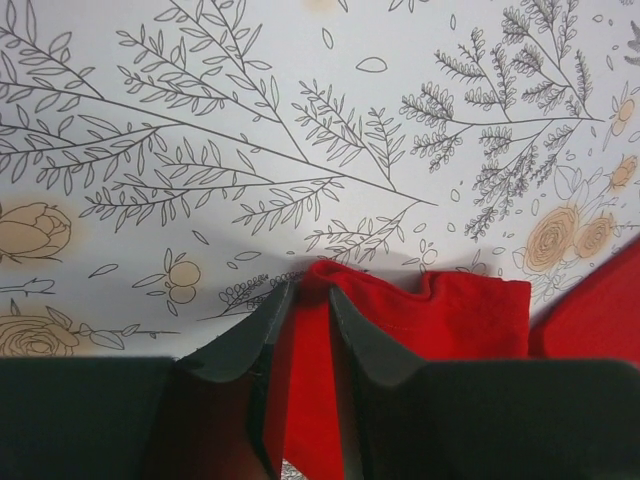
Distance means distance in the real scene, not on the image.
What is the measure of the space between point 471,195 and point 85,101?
0.485 feet

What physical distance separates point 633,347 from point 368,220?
0.988 ft

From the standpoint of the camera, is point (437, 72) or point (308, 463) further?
point (308, 463)

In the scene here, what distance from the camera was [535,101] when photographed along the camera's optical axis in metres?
0.164

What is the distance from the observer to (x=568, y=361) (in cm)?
3.3

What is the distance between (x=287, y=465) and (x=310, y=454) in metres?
0.015

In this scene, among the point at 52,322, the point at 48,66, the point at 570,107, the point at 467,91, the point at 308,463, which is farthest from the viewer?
the point at 308,463

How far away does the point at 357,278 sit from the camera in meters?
0.157

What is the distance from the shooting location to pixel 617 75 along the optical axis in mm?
178

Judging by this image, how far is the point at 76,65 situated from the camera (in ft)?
0.313

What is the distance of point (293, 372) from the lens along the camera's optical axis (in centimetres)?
16.8

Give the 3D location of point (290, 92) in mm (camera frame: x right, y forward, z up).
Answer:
(-7, 120, 46)

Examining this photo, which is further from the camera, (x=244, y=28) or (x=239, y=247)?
(x=239, y=247)

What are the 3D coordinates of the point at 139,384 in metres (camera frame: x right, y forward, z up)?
(-0.014, 0.032, -0.011)

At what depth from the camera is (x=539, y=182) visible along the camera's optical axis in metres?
0.187

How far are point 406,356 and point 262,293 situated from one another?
0.078m

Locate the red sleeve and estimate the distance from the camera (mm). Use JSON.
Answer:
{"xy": [470, 311], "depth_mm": 188}

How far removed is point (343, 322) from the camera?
10.1 centimetres
